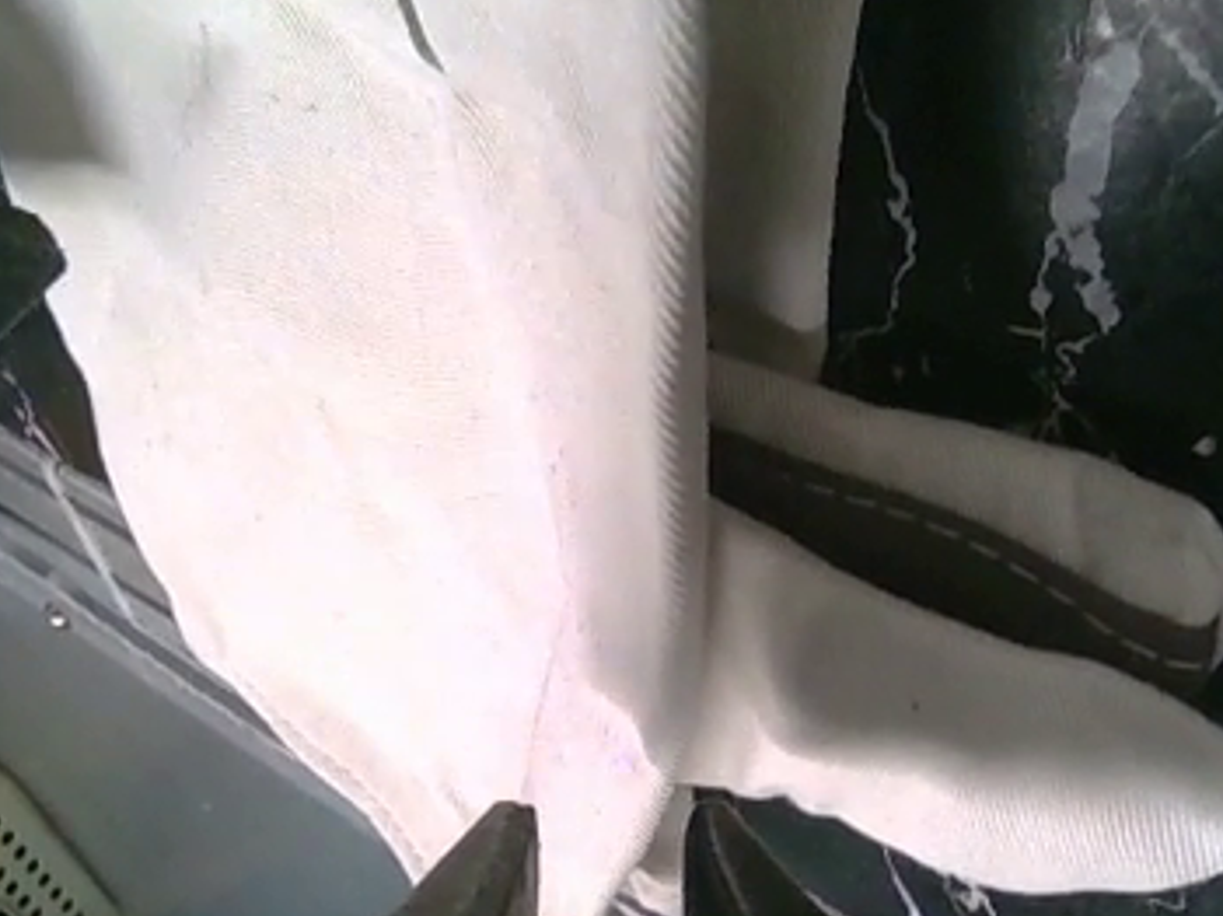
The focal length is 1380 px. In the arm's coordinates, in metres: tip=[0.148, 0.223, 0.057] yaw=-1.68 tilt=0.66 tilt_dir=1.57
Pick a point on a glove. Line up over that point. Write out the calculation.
Glove: pixel (358, 82)
Spot straight below the gripper: (666, 767)
Error right in the picture ~ -0.053 m
Error up in the picture ~ 0.056 m
Picture right, in the arm's axes = (cos(yaw), sin(yaw)) = (cos(-1.68), sin(-1.68)) = (-0.109, -0.994)
Picture up, in the arm's axes = (-sin(yaw), cos(yaw)) = (0.994, -0.109)
Move = error right * picture right + error up * picture up = -0.053 * (-0.109, -0.994) + 0.056 * (0.994, -0.109) = (0.061, 0.047) m
New position = tip + move = (0.148, 0.223) + (0.061, 0.047) = (0.209, 0.270) m
Distance to move = sqrt(0.061**2 + 0.047**2) = 0.077 m
Lined up to begin with (within 0.02 m)? 0.077 >= 0.02, so no
